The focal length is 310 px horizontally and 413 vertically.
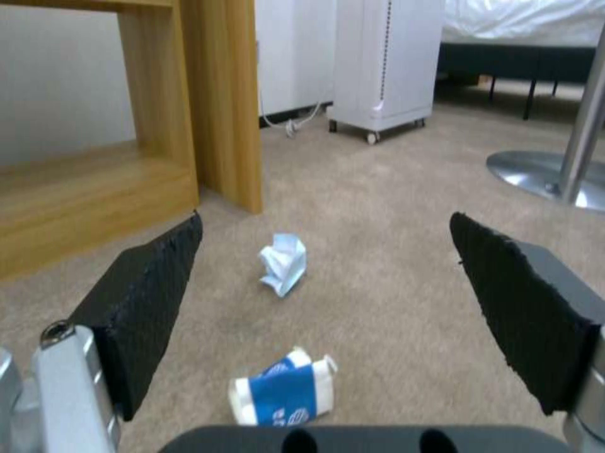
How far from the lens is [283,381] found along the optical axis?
0.37 metres

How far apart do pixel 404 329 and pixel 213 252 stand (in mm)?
428

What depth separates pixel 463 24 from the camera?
2075 mm

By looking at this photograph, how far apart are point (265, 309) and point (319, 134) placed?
113.2 centimetres

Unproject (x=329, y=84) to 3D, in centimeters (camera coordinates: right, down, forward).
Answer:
(17.2, -68.4, 194.1)

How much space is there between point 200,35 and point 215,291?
548 mm

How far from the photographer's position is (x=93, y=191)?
0.72 m

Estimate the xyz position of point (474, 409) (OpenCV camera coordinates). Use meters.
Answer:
(0.233, 0.185, 0.409)

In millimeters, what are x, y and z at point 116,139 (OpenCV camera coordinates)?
(-715, -254, 1171)

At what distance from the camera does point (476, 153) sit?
1.34 m

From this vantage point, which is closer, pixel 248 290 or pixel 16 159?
pixel 248 290

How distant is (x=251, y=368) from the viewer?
45.9cm

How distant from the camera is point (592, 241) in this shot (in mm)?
755

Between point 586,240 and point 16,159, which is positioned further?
point 16,159

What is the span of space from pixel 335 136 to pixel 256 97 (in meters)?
0.82

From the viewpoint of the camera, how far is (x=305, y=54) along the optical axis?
1.76 m

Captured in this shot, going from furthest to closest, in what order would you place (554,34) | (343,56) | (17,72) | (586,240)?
(554,34)
(343,56)
(17,72)
(586,240)

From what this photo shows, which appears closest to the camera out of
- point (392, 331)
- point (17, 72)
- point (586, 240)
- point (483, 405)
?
point (483, 405)

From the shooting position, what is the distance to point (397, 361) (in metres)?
0.47

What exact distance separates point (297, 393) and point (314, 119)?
1.60 m

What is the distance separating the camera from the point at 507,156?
1.27 meters

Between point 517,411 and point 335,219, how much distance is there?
516 millimetres

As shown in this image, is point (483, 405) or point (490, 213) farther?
point (490, 213)
